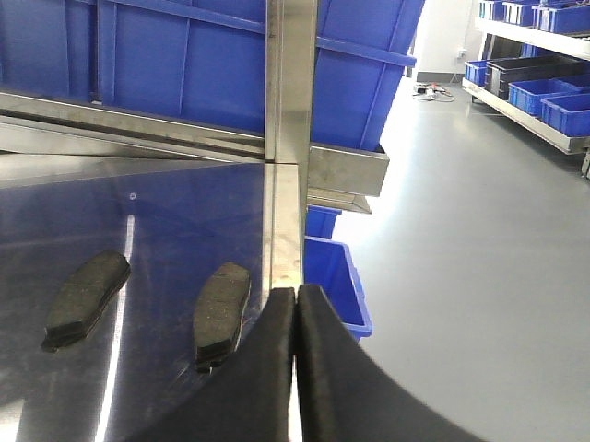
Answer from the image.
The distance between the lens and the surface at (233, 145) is 0.686 m.
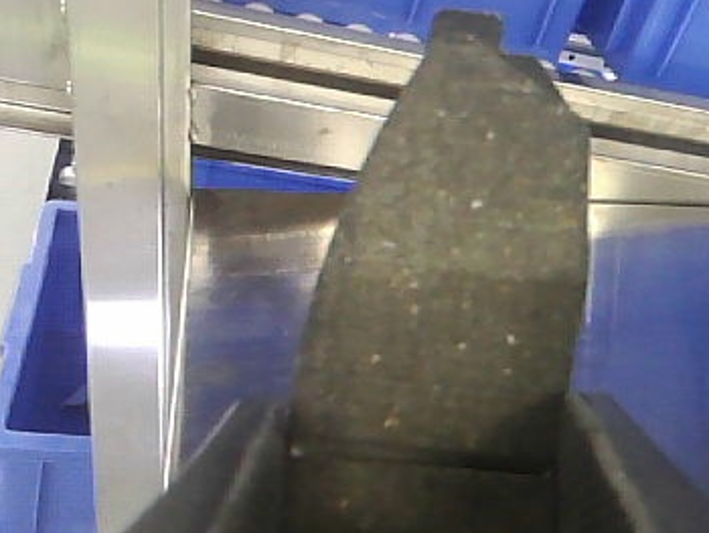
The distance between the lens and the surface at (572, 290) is 0.116 m.
